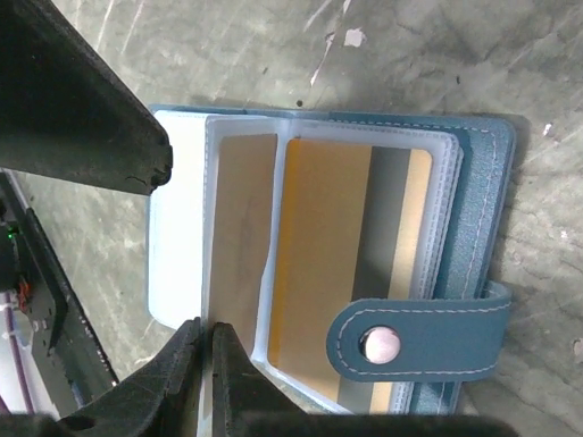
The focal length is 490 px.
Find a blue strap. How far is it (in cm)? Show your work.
Location: (449, 329)
Opposite edges: (327, 351), (505, 328)
Apparent size = √((505 − 327)² + (351 − 328)²) = 179 px
True size ≈ 4.7 cm
Depth = focal length × true size ÷ apparent size = 490 × 4.7 ÷ 179 = 12.9 cm
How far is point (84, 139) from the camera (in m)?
0.11
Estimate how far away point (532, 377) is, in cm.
12.7
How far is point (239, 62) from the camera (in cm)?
20.3
